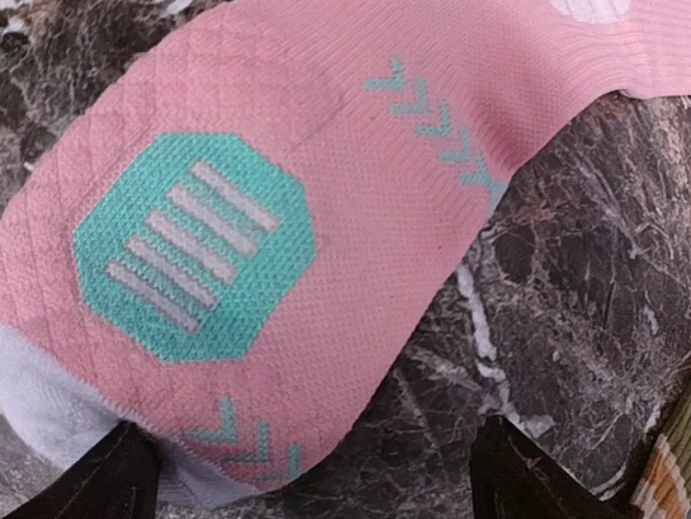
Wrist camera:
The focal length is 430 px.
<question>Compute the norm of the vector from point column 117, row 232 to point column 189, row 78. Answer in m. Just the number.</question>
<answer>0.037</answer>
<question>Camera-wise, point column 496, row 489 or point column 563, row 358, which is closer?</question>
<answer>point column 496, row 489</answer>
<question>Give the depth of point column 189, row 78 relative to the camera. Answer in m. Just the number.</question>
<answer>0.085</answer>
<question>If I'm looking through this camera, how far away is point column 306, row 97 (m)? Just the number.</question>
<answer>0.093</answer>
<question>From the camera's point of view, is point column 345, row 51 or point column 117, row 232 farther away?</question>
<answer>point column 345, row 51</answer>
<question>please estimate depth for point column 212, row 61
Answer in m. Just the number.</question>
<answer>0.087</answer>
